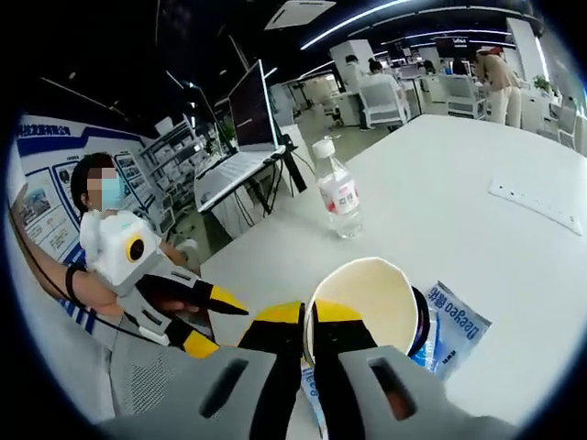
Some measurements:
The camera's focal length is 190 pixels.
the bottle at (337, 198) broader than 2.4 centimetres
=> Yep
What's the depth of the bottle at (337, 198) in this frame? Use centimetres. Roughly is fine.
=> I'd estimate 29 centimetres.
